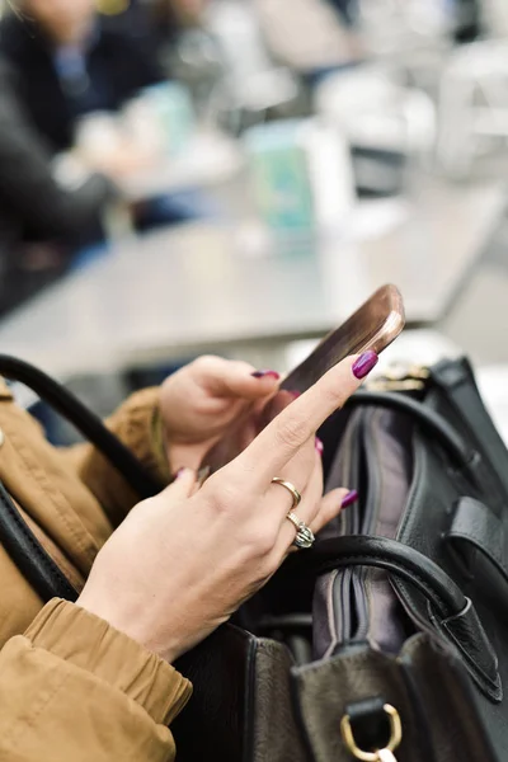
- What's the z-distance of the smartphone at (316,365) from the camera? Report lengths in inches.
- It's about 28.1 inches away.
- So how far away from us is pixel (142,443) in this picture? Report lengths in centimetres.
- The camera is 82.0 centimetres from pixel (142,443).
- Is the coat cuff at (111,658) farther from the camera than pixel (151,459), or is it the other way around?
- Probably pixel (151,459).
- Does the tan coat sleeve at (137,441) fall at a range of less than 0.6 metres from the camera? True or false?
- false
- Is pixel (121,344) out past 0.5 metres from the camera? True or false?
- true
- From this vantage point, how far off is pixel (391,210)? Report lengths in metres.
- 1.211 metres from the camera.
